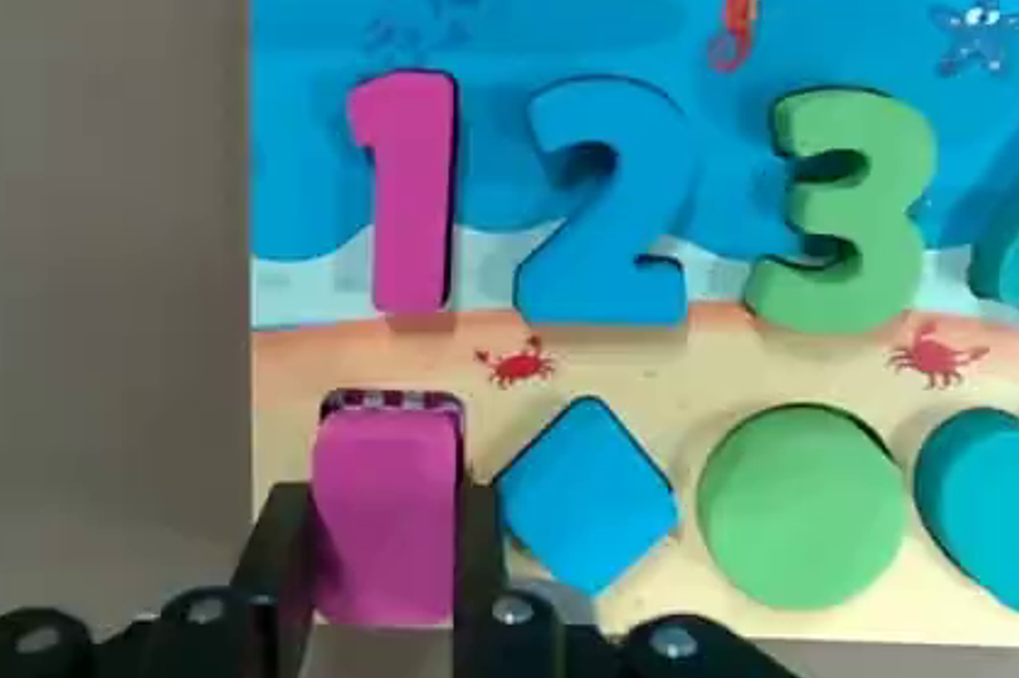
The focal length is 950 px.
Question: If a laser pointer's dot moved from the green circle to the blue diamond on a screen displaying this picture, would it travel left or right?
Answer: left

Question: Taking error as where the robot ended minus where it should be, in image x increasing rightward: if it should be at the green circle but ended at the blue diamond, is the error negative or positive?
Answer: negative

